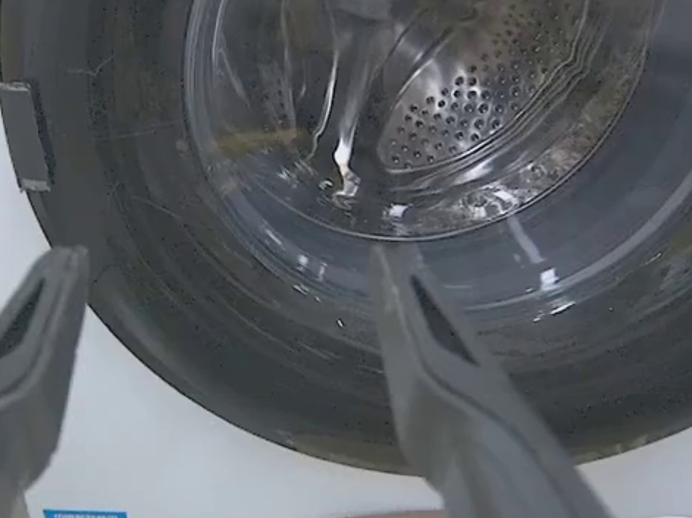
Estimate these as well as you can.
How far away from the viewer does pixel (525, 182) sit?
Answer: Estimated at 49.5 cm.
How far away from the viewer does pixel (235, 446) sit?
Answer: Estimated at 53.5 cm.
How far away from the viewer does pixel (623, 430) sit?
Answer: Estimated at 48.1 cm.
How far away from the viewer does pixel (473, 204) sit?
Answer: Estimated at 50.0 cm.
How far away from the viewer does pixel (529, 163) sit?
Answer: Estimated at 48.9 cm.
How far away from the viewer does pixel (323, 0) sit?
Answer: Estimated at 42.3 cm.
